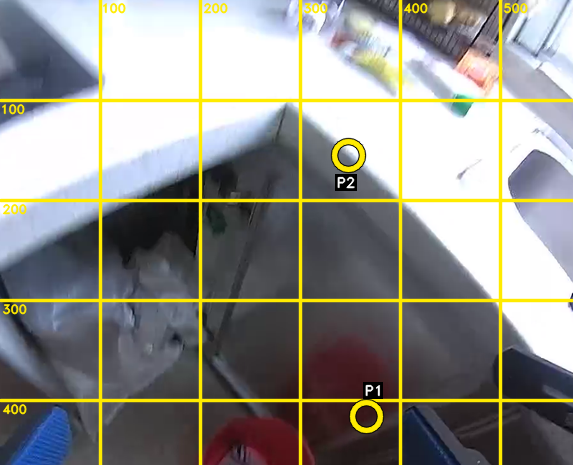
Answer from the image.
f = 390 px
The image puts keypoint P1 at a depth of 514 millimetres.
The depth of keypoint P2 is 329 millimetres.
